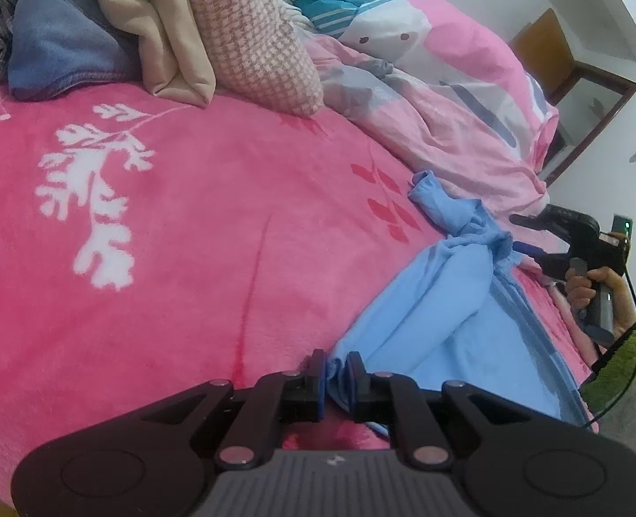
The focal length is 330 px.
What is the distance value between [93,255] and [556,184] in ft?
8.504

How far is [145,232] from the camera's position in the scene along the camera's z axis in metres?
0.146

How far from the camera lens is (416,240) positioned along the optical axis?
0.368 m

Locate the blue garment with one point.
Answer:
(437, 316)

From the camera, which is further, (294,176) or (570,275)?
(570,275)

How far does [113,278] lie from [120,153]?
0.311 ft

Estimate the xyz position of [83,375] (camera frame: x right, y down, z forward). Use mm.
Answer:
(-82, 38, 87)

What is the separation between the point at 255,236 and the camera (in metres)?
0.197

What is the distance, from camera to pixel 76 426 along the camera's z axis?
0.074 m

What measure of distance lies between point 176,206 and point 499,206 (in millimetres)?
666

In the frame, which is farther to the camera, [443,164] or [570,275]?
[443,164]

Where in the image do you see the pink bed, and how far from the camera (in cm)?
(208, 254), 16.3 cm

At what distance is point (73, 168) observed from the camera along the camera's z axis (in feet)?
0.442

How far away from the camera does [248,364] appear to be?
0.132 m

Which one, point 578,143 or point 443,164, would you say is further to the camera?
point 578,143

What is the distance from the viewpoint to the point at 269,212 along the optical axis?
225 millimetres

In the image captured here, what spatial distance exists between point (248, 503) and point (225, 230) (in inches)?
6.17

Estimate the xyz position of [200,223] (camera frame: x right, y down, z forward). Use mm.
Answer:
(-66, -20, 175)

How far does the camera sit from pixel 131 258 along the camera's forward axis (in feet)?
0.429
